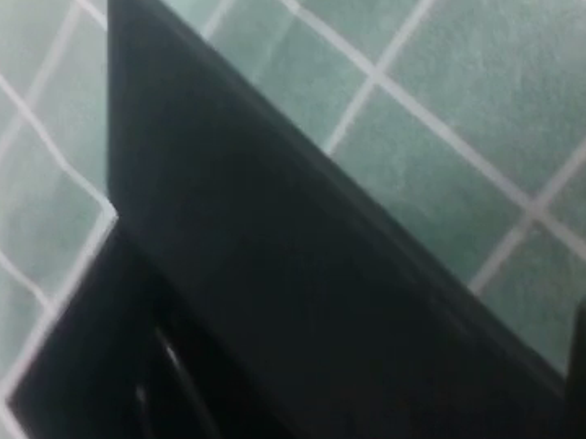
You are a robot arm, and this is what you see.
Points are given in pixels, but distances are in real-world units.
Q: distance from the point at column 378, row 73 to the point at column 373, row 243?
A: roughly 7.6 centimetres
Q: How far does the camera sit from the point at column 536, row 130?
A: roughly 20.1 centimetres
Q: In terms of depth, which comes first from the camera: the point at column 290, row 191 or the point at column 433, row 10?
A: the point at column 290, row 191
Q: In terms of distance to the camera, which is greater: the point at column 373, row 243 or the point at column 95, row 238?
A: the point at column 95, row 238
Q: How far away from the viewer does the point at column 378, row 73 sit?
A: roughly 22.3 centimetres
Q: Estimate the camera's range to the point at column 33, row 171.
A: roughly 29.3 centimetres
